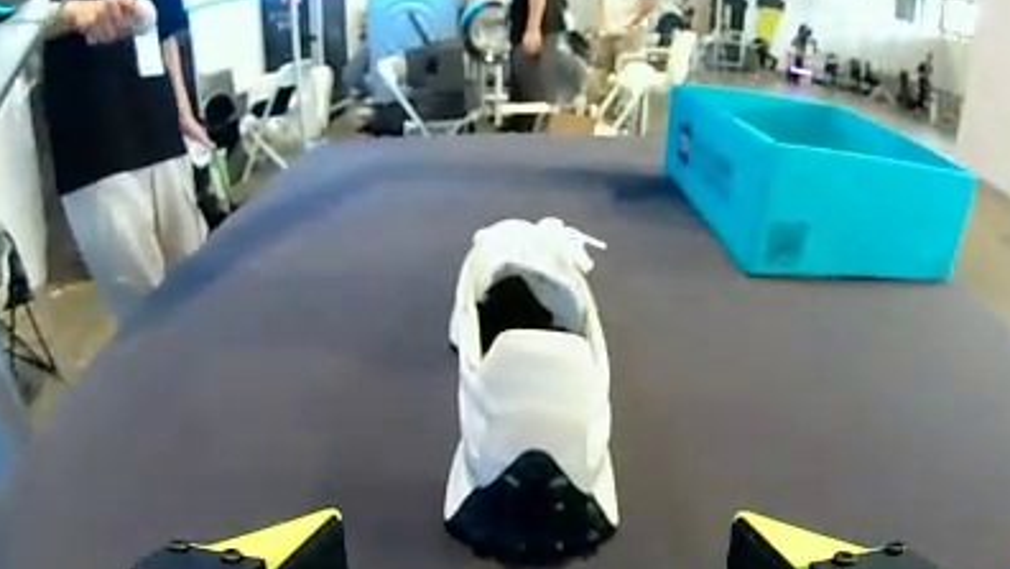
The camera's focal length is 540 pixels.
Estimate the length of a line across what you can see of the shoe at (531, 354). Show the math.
Real size ≈ 18.6 cm
Edges: (531, 223), (531, 565)
Apparent size = 565 − 223 = 342 px
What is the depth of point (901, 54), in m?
4.501
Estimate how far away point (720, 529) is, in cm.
27.2
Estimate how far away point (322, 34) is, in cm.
384.4
